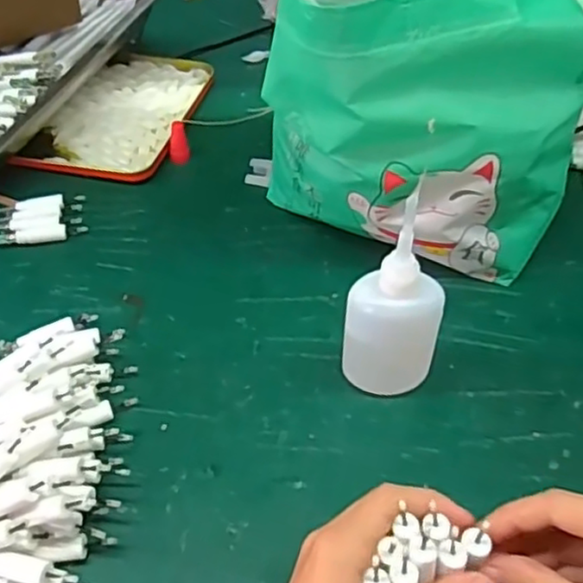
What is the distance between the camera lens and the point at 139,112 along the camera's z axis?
2.186 feet

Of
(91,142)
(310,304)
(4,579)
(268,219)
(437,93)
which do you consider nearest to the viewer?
(4,579)

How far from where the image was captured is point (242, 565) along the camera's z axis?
387mm

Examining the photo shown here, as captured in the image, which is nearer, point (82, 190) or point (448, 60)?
point (448, 60)

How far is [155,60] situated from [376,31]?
43.6 cm

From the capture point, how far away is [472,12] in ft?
1.247

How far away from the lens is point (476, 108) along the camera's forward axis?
0.414 m

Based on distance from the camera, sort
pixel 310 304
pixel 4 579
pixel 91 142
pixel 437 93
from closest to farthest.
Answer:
1. pixel 4 579
2. pixel 437 93
3. pixel 310 304
4. pixel 91 142

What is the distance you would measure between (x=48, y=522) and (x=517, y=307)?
1.136 feet

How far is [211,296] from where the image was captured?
51.7 cm

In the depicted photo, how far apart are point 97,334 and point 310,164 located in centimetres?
19.9

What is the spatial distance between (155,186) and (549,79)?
13.29 inches

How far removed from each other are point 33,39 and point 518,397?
59.4cm

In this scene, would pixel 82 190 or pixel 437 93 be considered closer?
pixel 437 93

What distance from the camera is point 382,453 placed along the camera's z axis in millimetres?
429

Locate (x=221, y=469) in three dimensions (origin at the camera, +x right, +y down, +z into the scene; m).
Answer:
(-0.044, 0.109, 0.423)

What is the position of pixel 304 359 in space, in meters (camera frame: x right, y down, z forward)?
(0.008, 0.047, 0.477)

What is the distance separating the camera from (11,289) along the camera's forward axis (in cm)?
51.8

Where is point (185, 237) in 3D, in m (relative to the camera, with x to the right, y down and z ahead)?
(-0.090, -0.046, 0.559)

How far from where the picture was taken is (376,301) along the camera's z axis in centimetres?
40.5

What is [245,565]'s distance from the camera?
386mm

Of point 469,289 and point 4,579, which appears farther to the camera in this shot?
point 469,289

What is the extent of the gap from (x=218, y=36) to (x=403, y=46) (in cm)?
48.2
